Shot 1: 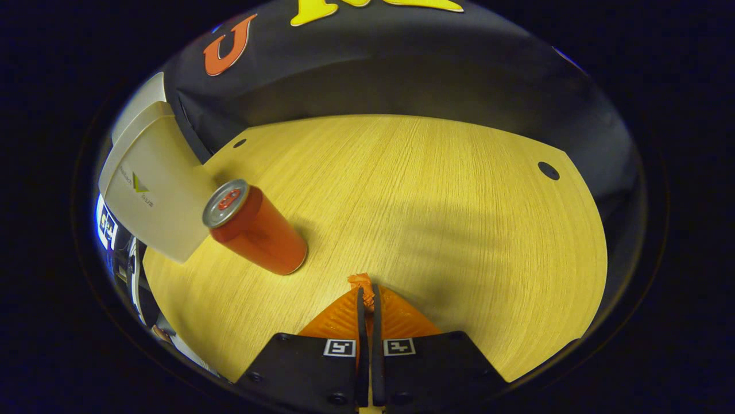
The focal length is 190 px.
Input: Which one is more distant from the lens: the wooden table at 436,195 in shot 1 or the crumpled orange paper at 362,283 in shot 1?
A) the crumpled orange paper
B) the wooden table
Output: B)
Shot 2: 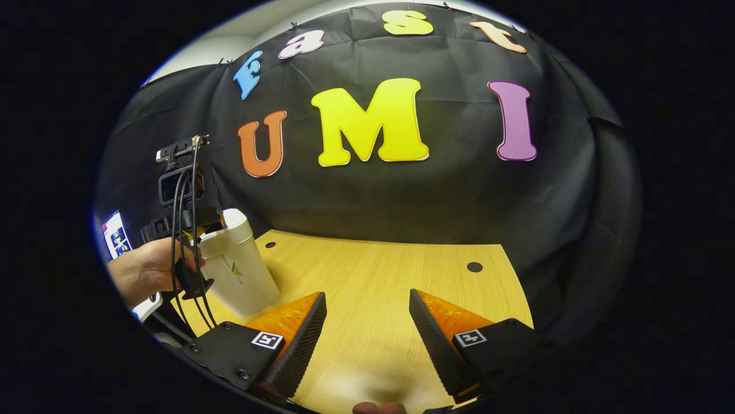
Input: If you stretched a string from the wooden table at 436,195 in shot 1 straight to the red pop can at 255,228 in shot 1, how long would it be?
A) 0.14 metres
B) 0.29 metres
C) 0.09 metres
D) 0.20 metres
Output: D)
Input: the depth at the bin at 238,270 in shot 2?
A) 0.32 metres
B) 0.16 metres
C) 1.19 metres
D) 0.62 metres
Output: A)
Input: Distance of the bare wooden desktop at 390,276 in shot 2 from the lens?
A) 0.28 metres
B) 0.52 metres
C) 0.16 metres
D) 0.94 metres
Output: B)
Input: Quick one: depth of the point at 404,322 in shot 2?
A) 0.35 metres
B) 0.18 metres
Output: A)
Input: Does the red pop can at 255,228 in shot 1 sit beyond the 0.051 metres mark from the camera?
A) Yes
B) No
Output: A)
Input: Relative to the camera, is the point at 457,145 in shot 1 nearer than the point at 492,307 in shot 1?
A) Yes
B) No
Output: B)
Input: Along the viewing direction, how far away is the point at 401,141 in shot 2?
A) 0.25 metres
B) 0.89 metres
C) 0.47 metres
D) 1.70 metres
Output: C)
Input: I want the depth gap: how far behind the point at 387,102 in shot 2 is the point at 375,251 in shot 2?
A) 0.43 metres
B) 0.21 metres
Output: B)
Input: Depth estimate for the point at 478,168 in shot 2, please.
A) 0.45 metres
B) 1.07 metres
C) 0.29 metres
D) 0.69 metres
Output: A)
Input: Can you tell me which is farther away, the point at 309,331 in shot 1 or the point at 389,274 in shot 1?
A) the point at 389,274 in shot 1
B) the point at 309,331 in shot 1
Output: A)
